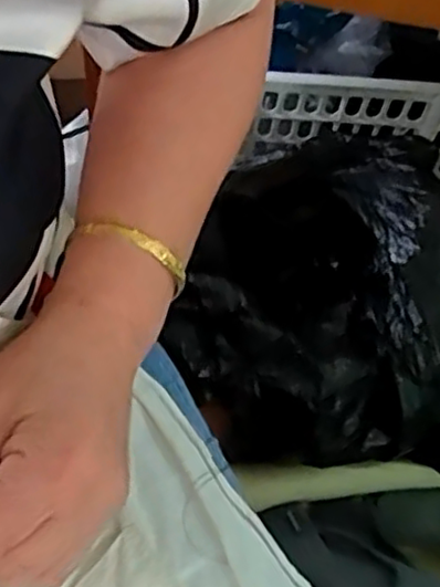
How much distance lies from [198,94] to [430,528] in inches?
25.38

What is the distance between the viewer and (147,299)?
13.35 inches

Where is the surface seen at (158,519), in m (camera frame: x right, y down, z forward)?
(-0.036, 0.130, 0.424)

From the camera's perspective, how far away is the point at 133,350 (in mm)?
329

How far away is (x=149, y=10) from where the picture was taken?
0.332 metres

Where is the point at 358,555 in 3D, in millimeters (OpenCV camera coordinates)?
(146, 280, 798)

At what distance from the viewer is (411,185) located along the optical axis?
2.421 ft

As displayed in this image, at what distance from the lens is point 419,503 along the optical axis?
83.5 centimetres

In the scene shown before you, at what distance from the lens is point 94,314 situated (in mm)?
326

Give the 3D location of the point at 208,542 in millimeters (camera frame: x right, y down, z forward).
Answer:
(-7, 142, 420)

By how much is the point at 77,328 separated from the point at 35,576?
103 mm

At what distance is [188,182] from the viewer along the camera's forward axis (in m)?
0.355

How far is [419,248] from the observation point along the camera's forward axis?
2.326 feet

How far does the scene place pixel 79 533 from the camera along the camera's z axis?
0.945 ft

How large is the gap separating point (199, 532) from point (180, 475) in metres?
0.035

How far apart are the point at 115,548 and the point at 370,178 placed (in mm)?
490
